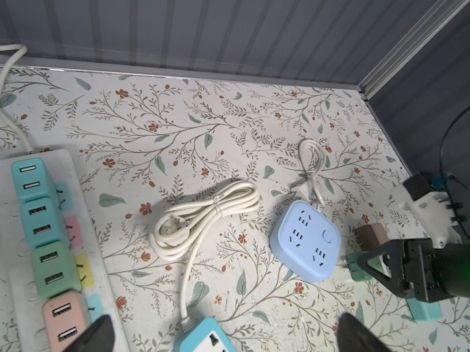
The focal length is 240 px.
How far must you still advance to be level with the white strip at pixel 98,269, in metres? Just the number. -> 0.132
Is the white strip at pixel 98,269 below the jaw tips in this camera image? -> no
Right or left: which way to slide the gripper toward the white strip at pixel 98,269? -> left
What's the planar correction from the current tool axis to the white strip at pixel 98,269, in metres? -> left by 0.130, down by 0.095
